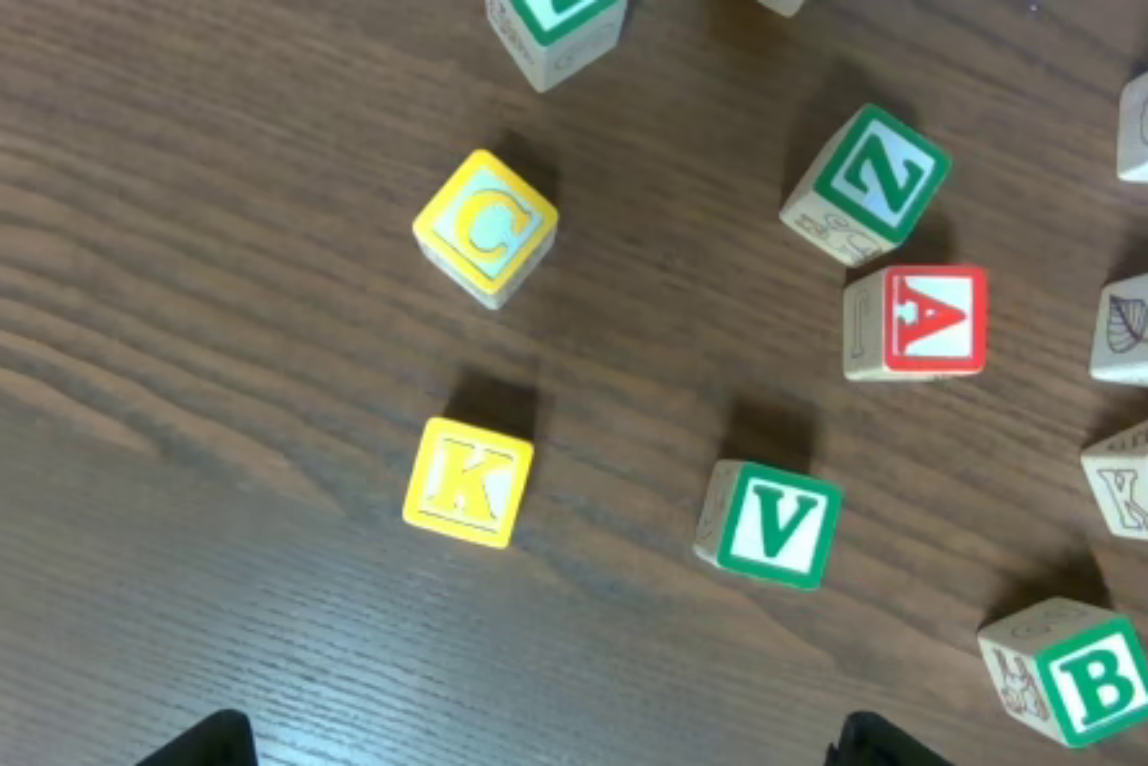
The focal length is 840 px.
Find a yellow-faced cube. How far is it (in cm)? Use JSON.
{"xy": [488, 220], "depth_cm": 22.6}
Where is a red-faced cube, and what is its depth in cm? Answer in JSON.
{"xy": [919, 308], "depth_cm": 23.0}
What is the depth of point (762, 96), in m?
0.257
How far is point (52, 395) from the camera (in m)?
0.253
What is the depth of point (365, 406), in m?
0.256
